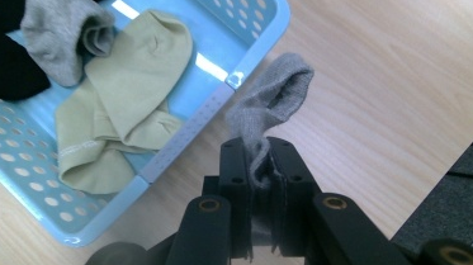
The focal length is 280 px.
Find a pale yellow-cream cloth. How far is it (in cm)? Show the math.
Position in the image: (113, 118)
Edge pixels: (60, 174), (189, 36)
Size in the image = sqrt((189 - 60)^2 + (174 - 36)^2) = 189 px
True size ≈ 15.6 cm
Distance from the camera = focal length * true size / size in the image = 280 * 15.6 / 189 = 23.1 cm
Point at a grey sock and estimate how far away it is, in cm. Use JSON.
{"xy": [67, 24], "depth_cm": 22.0}
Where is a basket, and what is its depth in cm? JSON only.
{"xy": [237, 20], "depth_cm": 23.6}
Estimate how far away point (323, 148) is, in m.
0.250
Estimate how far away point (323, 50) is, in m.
0.254
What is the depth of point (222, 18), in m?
0.254
